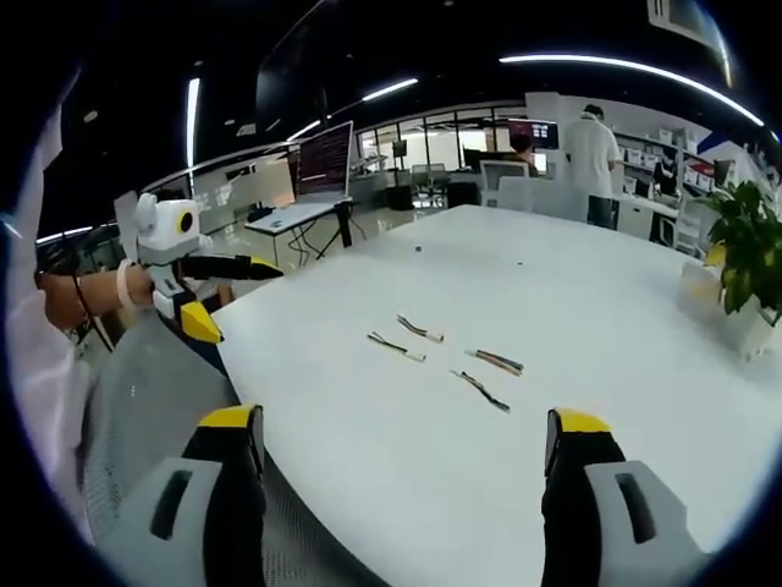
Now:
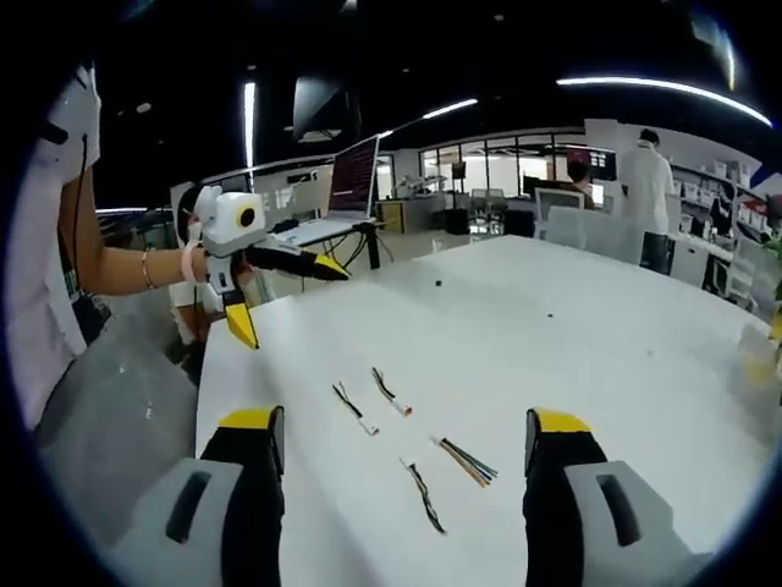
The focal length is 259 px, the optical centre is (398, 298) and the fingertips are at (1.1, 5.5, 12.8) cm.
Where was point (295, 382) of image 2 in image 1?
[327, 339]
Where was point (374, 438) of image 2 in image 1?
[423, 363]
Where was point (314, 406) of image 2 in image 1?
[356, 353]
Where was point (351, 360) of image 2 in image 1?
[372, 313]
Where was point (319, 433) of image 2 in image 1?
[375, 371]
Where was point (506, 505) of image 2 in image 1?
[538, 386]
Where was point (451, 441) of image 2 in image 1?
[484, 350]
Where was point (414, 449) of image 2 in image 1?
[459, 362]
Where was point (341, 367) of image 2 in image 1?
[367, 320]
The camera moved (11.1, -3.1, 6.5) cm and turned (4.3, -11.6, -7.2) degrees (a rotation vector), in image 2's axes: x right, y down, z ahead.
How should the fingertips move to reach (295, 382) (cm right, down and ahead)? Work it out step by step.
In image 1: (327, 339)
Lens distortion: too large to triangulate
Depth ≈ 33.3 cm
Right of the camera ≈ -14.7 cm
Down from the camera ≈ 11.9 cm
From the fingertips = (right, down, depth) - fingertips = (-14.7, 11.9, 33.3) - (1.1, 5.5, 12.8) = (-15.8, 6.4, 20.5) cm
Between the fingers? no
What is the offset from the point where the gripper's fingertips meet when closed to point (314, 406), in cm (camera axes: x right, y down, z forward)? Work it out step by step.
In image 1: (356, 353)
Lens distortion: too large to triangulate
Depth ≈ 28.7 cm
Right of the camera ≈ -10.3 cm
Down from the camera ≈ 13.3 cm
From the fingertips = (right, down, depth) - fingertips = (-10.3, 13.3, 28.7) - (1.1, 5.5, 12.8) = (-11.4, 7.8, 15.9) cm
Between the fingers? no
